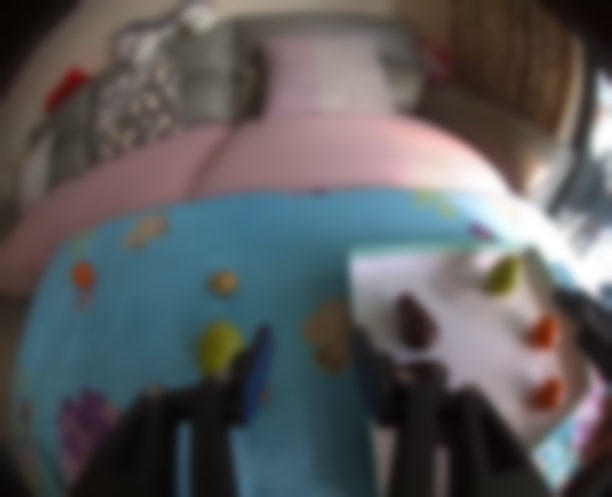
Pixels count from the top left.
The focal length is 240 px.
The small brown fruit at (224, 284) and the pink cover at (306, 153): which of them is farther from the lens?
the pink cover

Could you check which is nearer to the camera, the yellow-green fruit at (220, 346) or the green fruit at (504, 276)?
the yellow-green fruit

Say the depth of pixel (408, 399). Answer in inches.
2.5 inches

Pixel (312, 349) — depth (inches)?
7.5 inches

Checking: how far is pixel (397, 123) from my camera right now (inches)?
20.5 inches

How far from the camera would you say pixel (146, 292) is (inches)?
8.7 inches

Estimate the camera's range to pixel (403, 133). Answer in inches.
18.4 inches

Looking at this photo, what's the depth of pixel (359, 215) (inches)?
11.4 inches

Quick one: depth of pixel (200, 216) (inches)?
11.6 inches

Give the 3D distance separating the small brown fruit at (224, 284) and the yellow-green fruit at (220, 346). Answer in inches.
2.7 inches

